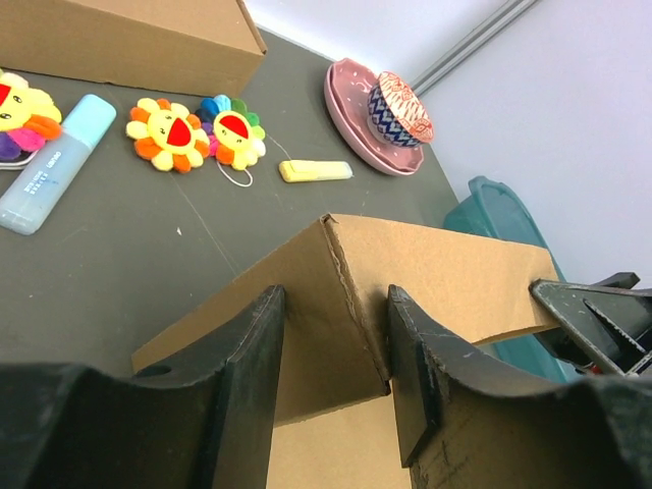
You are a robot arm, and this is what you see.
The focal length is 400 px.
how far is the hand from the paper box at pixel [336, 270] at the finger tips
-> 19 millimeters
